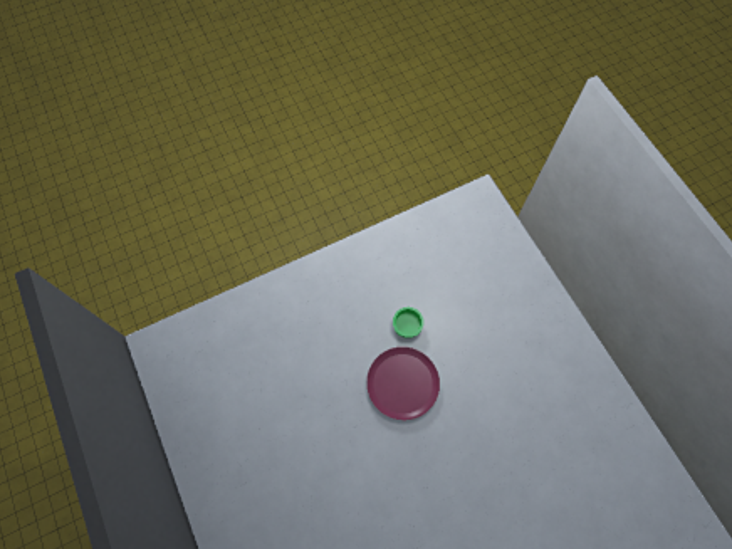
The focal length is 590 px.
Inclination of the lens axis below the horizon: 68°
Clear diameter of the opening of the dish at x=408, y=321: 51 millimeters
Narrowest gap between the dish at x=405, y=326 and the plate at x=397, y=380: 17 millimeters
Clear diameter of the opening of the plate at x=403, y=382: 135 millimeters
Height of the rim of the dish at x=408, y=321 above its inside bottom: 18 millimeters
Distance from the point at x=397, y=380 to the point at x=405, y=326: 107 millimeters
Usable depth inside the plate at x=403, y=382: 8 millimeters
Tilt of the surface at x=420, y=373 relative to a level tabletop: 1°
